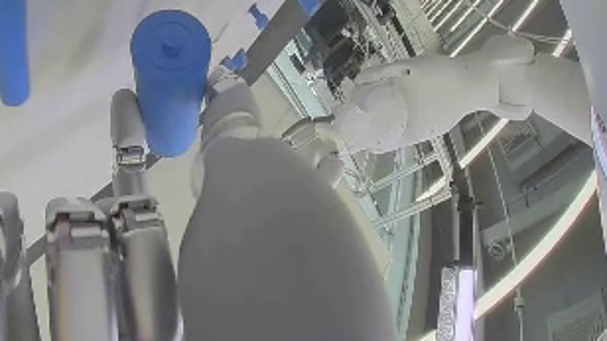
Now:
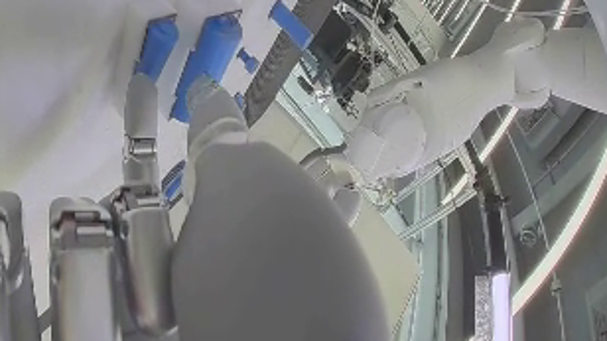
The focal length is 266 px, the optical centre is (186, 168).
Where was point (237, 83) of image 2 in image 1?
[245, 36]
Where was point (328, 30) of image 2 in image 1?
[325, 13]
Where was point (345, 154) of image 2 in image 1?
[332, 124]
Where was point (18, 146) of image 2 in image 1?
[54, 44]
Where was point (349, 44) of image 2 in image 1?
[345, 30]
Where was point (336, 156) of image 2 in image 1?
[323, 125]
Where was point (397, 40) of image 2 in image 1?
[392, 33]
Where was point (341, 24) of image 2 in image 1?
[339, 10]
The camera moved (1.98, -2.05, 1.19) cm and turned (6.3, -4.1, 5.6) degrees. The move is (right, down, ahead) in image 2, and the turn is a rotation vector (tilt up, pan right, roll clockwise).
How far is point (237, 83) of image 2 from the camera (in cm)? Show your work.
Same point in image 1: (245, 36)
Lens distortion: too large to triangulate
Estimated depth ≈ 29.9 cm
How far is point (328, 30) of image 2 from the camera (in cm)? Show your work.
Same point in image 1: (325, 13)
Lens distortion: too large to triangulate
Estimated depth ≈ 141.6 cm
